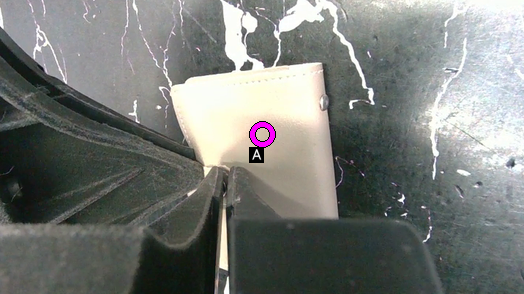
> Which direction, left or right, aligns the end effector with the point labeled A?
Right.
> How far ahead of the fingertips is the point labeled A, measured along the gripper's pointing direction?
About 0.3 inches.
